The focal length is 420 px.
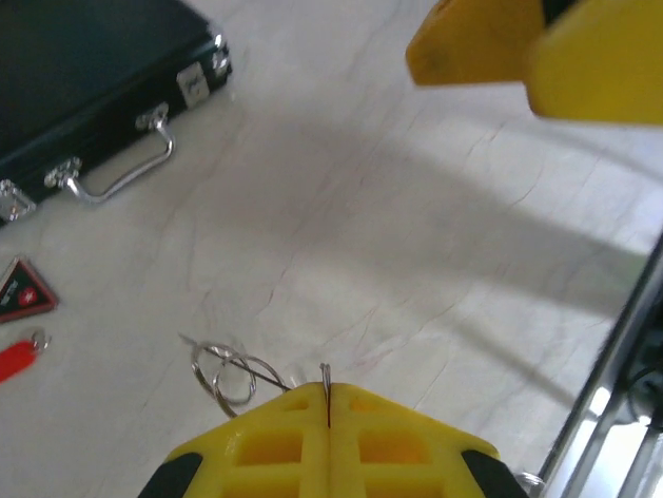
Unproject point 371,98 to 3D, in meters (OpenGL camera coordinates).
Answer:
(0.043, 0.159, -0.440)

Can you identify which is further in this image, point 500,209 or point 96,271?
point 500,209

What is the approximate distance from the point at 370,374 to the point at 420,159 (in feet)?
0.692

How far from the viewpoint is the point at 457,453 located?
63 millimetres

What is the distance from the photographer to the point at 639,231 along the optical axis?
0.372m

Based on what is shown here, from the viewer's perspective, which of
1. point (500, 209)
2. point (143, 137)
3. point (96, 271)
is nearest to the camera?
point (96, 271)

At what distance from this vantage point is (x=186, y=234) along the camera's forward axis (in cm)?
37.1

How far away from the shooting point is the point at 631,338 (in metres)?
0.331

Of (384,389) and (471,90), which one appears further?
(471,90)

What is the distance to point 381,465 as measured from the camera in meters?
0.060

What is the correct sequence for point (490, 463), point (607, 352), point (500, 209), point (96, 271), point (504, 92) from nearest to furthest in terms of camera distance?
point (490, 463) → point (607, 352) → point (96, 271) → point (500, 209) → point (504, 92)

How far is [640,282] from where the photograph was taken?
0.351 meters

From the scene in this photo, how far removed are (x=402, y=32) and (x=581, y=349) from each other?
38.7 centimetres

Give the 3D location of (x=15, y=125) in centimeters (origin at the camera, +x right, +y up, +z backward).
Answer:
(-26.5, 10.4, -34.0)

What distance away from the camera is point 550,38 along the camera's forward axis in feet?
0.265

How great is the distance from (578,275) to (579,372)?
83 millimetres

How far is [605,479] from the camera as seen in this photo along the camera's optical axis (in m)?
0.290

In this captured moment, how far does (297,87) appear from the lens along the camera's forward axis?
448mm

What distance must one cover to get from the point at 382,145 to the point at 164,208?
218 millimetres

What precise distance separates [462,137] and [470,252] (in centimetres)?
12.8

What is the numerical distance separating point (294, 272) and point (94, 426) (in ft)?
0.627

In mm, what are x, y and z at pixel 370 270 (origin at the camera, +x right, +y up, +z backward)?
(33, -19, -356)
